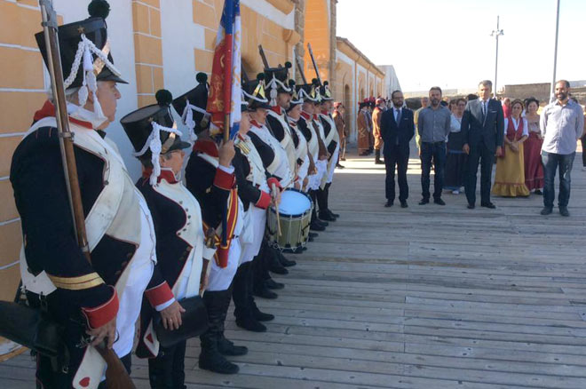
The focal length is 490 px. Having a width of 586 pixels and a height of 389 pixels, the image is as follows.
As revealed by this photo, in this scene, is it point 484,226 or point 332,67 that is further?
point 332,67

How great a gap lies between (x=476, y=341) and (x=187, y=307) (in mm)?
2160

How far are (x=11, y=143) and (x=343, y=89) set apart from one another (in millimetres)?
16522

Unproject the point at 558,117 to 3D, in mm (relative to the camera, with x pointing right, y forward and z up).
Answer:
(3679, 6773, 1063)

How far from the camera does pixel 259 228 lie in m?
3.69

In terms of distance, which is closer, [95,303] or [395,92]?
[95,303]

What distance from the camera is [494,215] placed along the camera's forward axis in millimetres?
7328

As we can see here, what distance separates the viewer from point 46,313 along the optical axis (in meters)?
1.79

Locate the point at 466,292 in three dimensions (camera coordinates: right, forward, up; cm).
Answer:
(154, 434, -87)

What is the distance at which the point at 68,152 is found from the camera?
1.62m

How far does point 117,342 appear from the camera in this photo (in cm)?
199

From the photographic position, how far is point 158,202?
236 centimetres

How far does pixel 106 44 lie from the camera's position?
6.15 ft

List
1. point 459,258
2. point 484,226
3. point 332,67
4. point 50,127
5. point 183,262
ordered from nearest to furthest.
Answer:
1. point 50,127
2. point 183,262
3. point 459,258
4. point 484,226
5. point 332,67

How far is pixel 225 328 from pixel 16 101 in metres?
2.13

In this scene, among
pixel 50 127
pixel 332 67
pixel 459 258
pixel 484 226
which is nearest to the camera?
pixel 50 127

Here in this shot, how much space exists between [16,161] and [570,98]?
745cm

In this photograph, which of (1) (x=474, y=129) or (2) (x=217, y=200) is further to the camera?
(1) (x=474, y=129)

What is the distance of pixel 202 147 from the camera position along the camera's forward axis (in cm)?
293

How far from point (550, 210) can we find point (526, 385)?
5.02 meters

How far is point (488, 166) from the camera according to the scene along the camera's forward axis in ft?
24.8

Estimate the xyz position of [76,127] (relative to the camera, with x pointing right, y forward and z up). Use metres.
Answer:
(-0.78, 1.76, 0.24)

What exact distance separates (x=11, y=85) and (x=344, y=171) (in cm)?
984
